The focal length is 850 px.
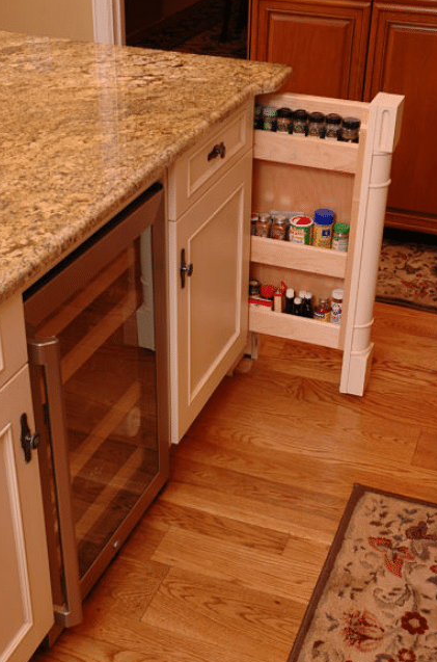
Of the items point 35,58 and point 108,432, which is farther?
point 35,58

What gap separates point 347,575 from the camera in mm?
1897

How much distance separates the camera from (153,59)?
7.25ft

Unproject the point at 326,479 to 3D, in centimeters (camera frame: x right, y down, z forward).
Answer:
(28, 38, 218)

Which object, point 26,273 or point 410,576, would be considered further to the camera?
point 410,576

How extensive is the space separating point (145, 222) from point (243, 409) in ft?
3.02

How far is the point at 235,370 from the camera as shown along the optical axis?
2602 millimetres

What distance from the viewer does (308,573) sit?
191 centimetres

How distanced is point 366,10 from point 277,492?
1.71 metres

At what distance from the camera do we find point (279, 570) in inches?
75.6

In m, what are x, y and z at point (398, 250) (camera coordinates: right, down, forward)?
(0.69, -0.31, 3.27)

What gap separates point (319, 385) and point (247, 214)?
584mm

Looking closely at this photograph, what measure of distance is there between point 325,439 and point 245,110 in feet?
2.94

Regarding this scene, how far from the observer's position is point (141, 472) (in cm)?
196

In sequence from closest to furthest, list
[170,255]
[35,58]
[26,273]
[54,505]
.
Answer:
[26,273]
[54,505]
[170,255]
[35,58]

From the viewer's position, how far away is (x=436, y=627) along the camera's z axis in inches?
69.7

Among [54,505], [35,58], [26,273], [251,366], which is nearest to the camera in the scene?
[26,273]

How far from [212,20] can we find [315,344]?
3.89 metres

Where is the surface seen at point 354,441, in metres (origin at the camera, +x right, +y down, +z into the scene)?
(0.37, 0.30, 2.32)

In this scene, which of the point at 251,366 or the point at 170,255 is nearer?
the point at 170,255

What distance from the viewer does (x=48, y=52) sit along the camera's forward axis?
7.39 feet

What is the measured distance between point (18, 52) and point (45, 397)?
3.98 feet

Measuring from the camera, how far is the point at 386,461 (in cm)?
225
